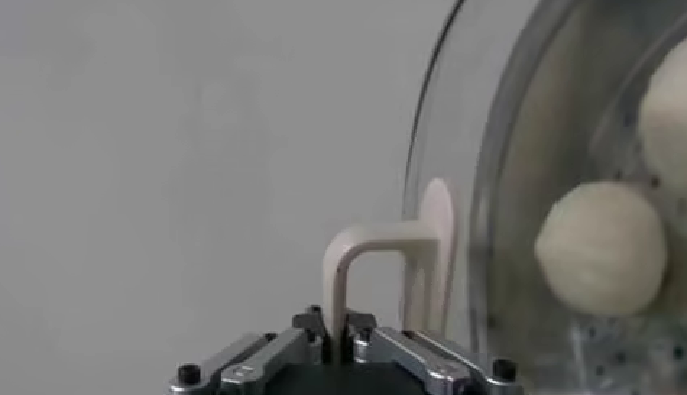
Depth estimate for the baozi at column 600, row 248, please.
A. 26.2cm
B. 39.6cm
A. 26.2cm

How much distance lies between the surface at column 253, row 185 and the surface at column 677, row 265, point to point?
A. 36.8cm
B. 26.2cm
A. 36.8cm

need distance the baozi at column 600, row 248 to the surface at column 252, row 171
A. 17.2cm
B. 66.7cm
C. 33.9cm
C. 33.9cm

Work out how far the surface at column 615, row 122 is from the surface at column 506, row 301.
A. 4.1cm
B. 13.0cm
C. 2.3cm
D. 7.3cm
B. 13.0cm

Can you tell me whether the surface at column 677, row 265 or the surface at column 252, row 171 is closer to the camera?
A. the surface at column 677, row 265
B. the surface at column 252, row 171
A. the surface at column 677, row 265

Depth reading at the surface at column 99, row 330?
A. 11.8cm
B. 24.2cm
C. 49.6cm
D. 101.8cm
C. 49.6cm

What distance is the surface at column 506, row 301 from the camera at?
A. 8.9cm
B. 32.8cm
C. 17.1cm
D. 4.6cm
B. 32.8cm

